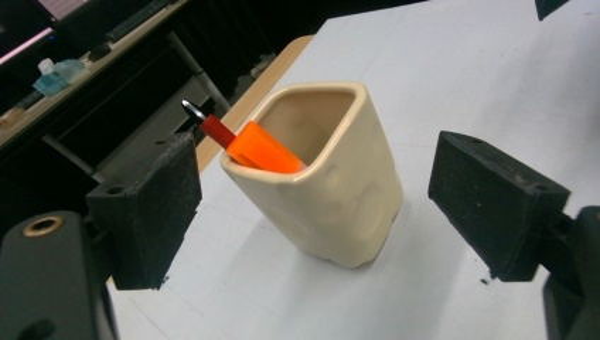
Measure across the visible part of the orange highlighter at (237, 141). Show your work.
Physical size ≈ 2.4 cm
Edges: (228, 153), (254, 121)
Size in pixels = sqrt((254 - 228)^2 + (153 - 121)^2) = 41 px
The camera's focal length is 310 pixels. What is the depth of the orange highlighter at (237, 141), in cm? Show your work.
Depth = focal length * physical size / size in pixels = 310 * 2.4 / 41 = 18.1 cm
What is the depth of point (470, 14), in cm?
37.3
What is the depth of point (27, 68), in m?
1.236
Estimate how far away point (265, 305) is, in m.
0.234
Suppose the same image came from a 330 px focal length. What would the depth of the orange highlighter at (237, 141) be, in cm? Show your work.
Depth = focal length * physical size / size in pixels = 330 * 2.4 / 41 = 19.3 cm
